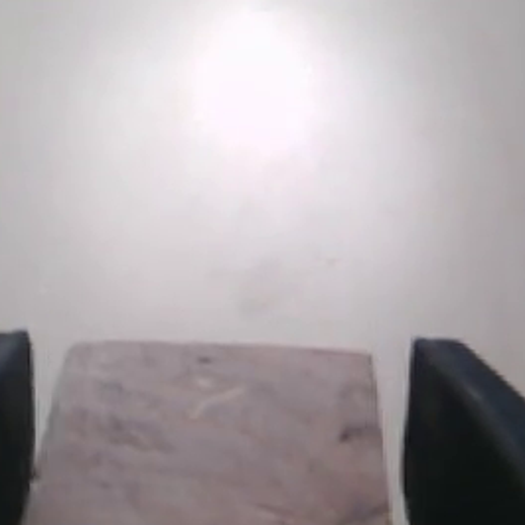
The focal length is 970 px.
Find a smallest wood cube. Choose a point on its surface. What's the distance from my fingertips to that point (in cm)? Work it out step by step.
Where the fingertips would meet: pixel (232, 406), depth ≈ 12.0 cm
Smallest wood cube: pixel (216, 498), depth ≈ 10.0 cm
Ahead = object depth - fingertip depth = 10.0 - 12.0 = -2.0 cm
Right of the fingertips ≈ -0.2 cm
Down from the fingertips ≈ 0.4 cm
Straight-line distance = sqrt(ahead^2 + right^2 + down^2) = sqrt((-2.0)^2 + (-0.2)^2 + 0.4^2) = 2.0 cm
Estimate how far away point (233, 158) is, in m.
0.539
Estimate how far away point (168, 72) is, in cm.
61.5
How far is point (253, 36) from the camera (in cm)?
65.2
